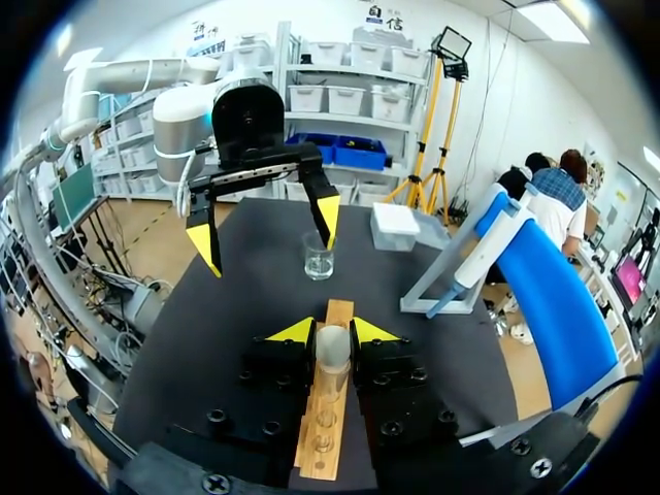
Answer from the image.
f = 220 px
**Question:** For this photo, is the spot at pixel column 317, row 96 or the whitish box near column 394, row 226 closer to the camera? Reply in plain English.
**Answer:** The closer one is the whitish box near column 394, row 226.

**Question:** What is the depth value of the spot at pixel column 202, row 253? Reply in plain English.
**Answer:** Approximately 5.3 in.

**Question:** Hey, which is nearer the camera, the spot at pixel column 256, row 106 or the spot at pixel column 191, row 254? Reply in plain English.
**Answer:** It's the spot at pixel column 256, row 106.

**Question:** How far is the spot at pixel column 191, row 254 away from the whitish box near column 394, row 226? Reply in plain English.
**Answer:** Around 65.5 in, point to point.

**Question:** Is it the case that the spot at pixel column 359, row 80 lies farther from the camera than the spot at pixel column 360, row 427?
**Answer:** Yes

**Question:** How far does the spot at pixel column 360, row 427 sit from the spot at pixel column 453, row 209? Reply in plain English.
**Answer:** Somewhere around 103.7 in.

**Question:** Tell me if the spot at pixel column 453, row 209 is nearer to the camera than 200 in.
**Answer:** Yes

